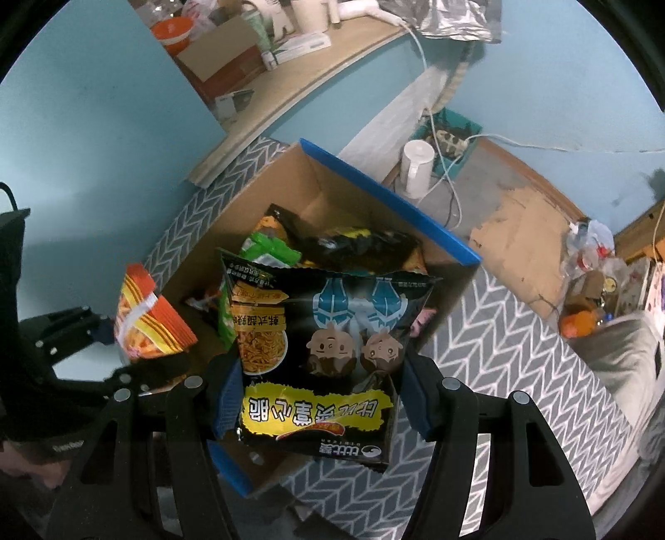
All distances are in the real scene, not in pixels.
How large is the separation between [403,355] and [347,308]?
29mm

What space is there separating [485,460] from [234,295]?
355 millimetres

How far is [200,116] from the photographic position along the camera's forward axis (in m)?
0.331

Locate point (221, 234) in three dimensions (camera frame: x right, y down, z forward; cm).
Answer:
(-11.1, -3.8, 26.8)

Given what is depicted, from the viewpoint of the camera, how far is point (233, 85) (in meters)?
0.428

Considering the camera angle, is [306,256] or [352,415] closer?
[352,415]

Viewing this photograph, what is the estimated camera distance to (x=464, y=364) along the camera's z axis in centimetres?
25.4

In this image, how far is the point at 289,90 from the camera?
1.336 ft

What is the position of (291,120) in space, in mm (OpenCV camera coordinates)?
(-64, -318, 481)

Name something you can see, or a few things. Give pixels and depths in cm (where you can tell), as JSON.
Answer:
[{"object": "black snack bag", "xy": [320, 357], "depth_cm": 9.2}, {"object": "grey bed", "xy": [624, 353]}, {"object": "white kettle", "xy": [418, 166], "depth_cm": 84.5}]

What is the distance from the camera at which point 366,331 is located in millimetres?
92

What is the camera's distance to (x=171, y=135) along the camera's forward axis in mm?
313

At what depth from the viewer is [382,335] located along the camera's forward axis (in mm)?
92

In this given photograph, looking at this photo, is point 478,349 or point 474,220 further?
point 474,220

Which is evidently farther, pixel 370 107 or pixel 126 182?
pixel 370 107

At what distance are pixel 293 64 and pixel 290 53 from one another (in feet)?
0.137

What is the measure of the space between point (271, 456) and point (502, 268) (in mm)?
1092

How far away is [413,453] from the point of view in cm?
23.5
